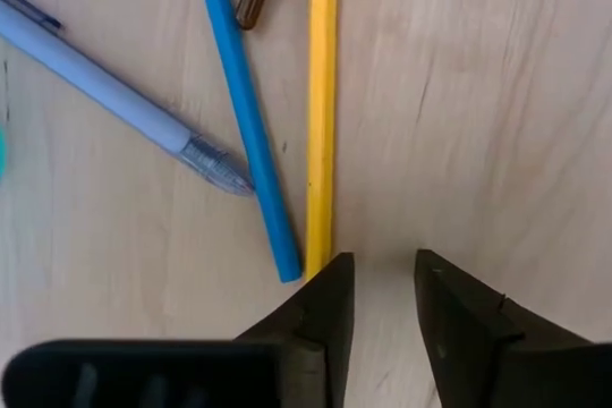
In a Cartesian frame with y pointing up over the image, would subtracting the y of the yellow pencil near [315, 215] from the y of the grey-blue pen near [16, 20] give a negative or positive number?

positive

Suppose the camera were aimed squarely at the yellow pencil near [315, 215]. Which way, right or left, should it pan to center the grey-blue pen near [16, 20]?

left

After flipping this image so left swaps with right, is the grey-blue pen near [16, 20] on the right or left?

right

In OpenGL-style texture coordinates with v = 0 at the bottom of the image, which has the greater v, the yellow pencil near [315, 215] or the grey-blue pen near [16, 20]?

the grey-blue pen

